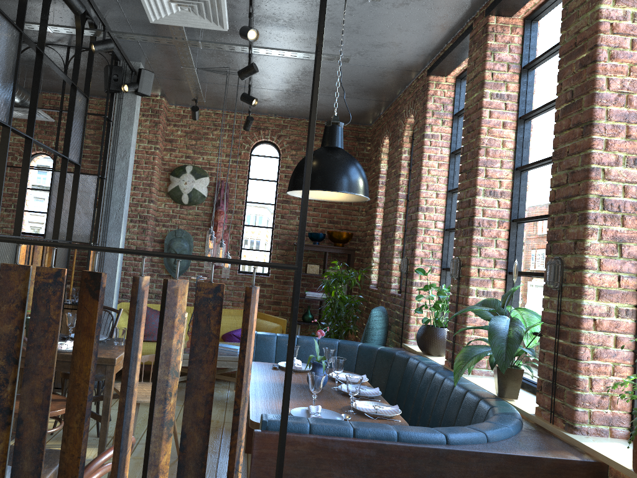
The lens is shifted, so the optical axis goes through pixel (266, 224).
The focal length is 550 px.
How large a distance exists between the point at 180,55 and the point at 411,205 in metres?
2.51

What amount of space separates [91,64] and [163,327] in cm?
422

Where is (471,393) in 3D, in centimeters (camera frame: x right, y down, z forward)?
(112, 92, 300)

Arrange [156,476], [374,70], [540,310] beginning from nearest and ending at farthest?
[156,476] → [540,310] → [374,70]

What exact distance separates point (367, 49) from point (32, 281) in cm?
331

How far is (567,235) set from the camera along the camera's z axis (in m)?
2.51

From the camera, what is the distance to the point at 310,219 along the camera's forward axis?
23.4 ft

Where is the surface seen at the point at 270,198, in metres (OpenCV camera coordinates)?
(0.06, -0.34, 7.26)

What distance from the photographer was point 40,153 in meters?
7.15

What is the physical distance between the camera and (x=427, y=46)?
4.58 meters

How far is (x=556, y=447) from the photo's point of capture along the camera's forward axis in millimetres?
2220

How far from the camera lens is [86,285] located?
1.14 m

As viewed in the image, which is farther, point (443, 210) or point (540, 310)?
point (443, 210)

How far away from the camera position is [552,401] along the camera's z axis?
2.49 meters

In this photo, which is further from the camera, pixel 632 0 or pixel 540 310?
pixel 540 310

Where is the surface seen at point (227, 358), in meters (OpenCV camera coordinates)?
(-0.36, 1.25, 5.13)

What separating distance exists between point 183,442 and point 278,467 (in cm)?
20

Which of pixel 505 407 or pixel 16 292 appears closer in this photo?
pixel 16 292

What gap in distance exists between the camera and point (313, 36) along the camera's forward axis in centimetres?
459

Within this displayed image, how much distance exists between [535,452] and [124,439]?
1.74m

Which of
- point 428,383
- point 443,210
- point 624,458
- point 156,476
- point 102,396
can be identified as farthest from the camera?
point 443,210

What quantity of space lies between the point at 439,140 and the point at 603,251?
2.65 metres

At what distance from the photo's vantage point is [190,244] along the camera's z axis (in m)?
6.98
